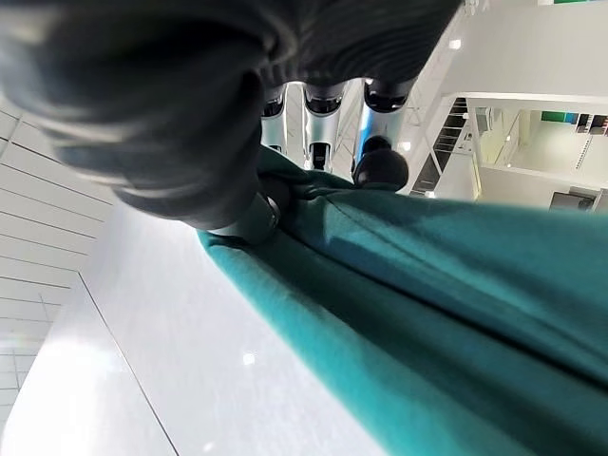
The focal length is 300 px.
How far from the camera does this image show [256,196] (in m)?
0.090

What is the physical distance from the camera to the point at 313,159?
145 mm

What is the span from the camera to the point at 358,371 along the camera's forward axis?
72 mm

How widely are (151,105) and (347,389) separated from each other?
0.227 ft

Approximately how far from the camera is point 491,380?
2.55 inches

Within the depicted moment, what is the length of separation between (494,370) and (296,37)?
81 mm

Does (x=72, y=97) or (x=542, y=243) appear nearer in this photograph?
(x=72, y=97)

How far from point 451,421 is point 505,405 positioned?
0.012 m

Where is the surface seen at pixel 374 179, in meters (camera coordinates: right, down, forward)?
(0.031, -0.023, 0.110)

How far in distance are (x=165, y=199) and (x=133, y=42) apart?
0.031 meters

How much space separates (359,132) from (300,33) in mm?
65

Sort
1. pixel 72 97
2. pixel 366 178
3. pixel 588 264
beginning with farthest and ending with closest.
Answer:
pixel 366 178 → pixel 588 264 → pixel 72 97

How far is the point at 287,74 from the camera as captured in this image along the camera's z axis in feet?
0.251

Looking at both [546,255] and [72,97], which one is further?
[546,255]

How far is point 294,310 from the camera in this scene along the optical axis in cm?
8.8

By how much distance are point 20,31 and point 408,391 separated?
9.8cm

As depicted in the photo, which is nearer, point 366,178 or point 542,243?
point 542,243

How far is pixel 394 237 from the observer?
0.085m

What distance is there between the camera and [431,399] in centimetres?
7.0

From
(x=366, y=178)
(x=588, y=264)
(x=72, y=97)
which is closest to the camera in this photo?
(x=72, y=97)

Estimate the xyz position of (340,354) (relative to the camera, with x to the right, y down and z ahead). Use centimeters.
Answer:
(1.3, 2.9, 7.6)

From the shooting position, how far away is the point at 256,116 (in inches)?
2.55

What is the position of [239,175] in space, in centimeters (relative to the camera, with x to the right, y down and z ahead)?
(-1.2, -1.6, 7.4)
